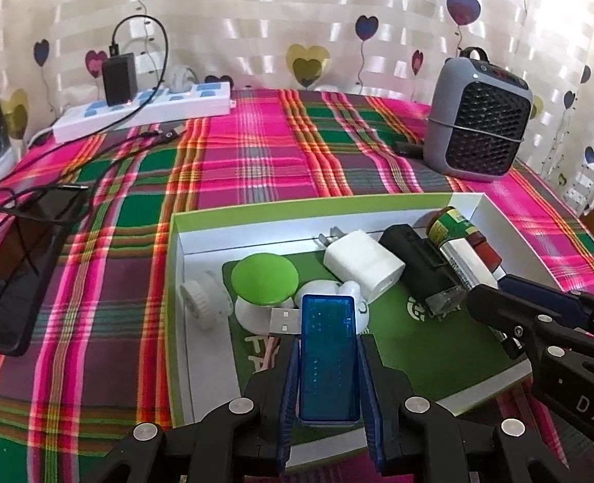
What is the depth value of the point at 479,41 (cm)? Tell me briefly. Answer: The point at 479,41 is at a depth of 40.3 cm.
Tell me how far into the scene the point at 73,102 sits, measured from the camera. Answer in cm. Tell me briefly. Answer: The point at 73,102 sits 39.0 cm from the camera.
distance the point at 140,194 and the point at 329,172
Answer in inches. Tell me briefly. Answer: The distance separating the point at 140,194 and the point at 329,172 is roughly 6.6 in.
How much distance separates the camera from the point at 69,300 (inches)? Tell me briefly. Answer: Looking through the camera, the point at 69,300 is about 6.6 in away.
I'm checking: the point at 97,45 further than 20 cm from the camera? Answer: yes
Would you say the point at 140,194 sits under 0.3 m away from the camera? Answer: yes
